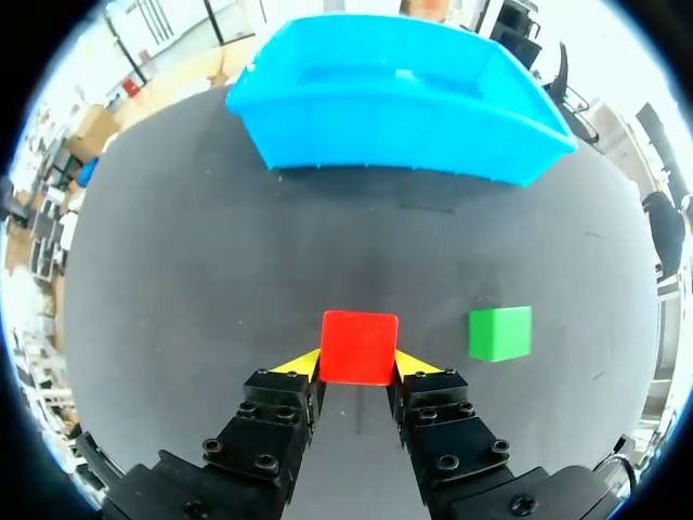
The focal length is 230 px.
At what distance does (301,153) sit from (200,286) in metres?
0.115

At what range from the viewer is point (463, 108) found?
90 millimetres

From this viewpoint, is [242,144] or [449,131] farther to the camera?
[242,144]

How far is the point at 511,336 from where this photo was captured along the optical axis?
10.3cm

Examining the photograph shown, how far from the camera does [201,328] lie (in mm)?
125

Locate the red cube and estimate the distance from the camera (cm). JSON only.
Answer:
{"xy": [358, 340], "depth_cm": 9.3}

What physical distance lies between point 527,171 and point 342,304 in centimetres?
17.4

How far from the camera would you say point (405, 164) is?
0.490ft

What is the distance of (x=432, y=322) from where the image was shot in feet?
0.432

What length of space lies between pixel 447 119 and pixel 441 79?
15.8 centimetres

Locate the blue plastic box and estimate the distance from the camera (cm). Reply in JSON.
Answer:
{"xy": [401, 118], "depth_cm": 10.5}

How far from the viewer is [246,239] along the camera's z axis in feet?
0.458

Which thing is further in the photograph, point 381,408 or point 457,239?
point 457,239

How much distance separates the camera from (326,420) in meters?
0.117

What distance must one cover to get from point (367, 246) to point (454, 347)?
0.277 feet

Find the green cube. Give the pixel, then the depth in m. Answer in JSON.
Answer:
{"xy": [499, 334], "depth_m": 0.103}

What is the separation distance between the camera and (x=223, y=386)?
0.386 feet

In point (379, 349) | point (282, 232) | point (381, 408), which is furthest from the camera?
point (282, 232)

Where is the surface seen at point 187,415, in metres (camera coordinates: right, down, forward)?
(-0.127, 0.113, 0.108)

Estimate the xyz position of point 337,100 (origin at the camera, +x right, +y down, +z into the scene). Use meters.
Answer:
(-0.010, -0.083, 0.093)
